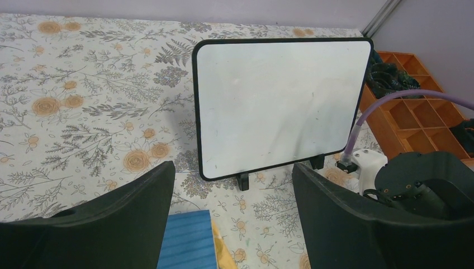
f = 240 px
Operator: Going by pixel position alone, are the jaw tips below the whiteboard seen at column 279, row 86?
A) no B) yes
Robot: B)
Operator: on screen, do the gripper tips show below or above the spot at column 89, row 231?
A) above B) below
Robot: A)
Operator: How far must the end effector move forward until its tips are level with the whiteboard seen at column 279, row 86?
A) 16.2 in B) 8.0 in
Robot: B)
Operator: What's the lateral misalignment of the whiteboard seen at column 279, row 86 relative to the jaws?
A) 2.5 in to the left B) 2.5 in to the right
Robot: B)
